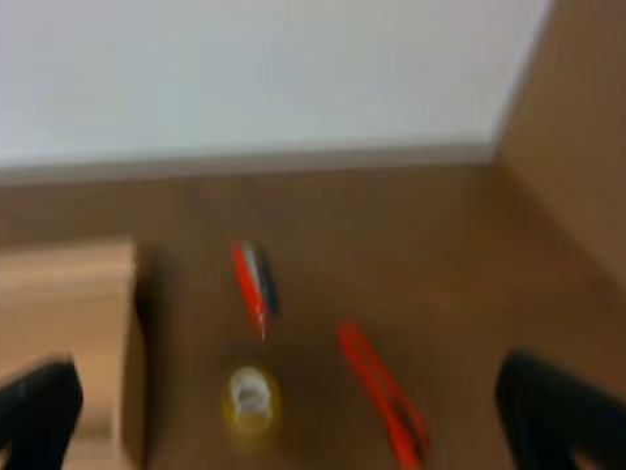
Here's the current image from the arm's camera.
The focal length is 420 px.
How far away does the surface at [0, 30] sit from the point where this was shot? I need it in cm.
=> 48.0 cm
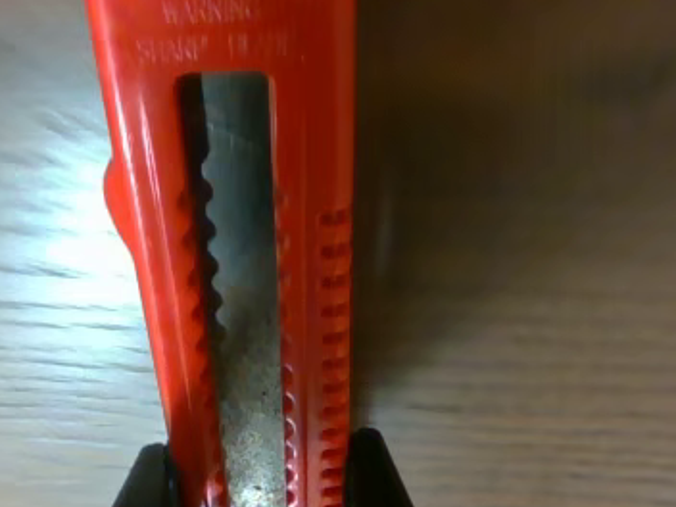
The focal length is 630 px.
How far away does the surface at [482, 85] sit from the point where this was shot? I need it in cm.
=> 8.1 cm
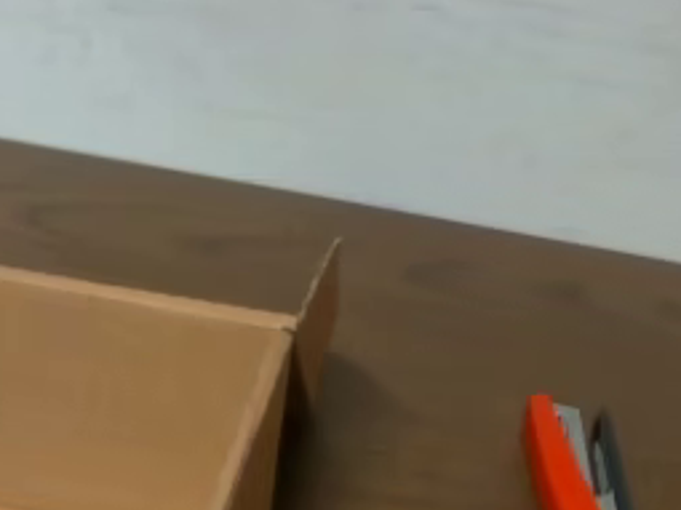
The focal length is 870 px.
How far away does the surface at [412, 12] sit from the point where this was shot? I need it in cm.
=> 56.5 cm
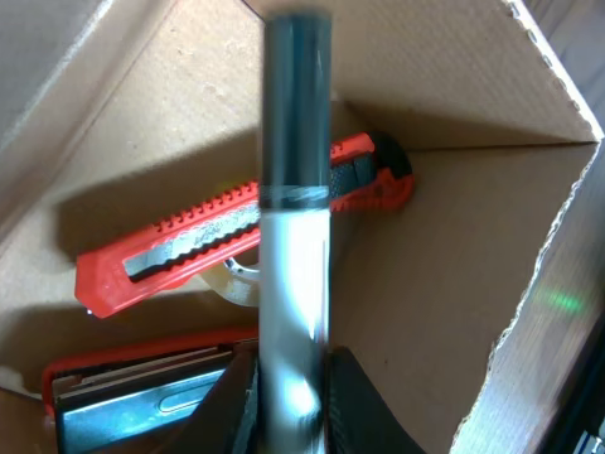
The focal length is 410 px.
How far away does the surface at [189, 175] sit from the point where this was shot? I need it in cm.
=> 17.4 cm
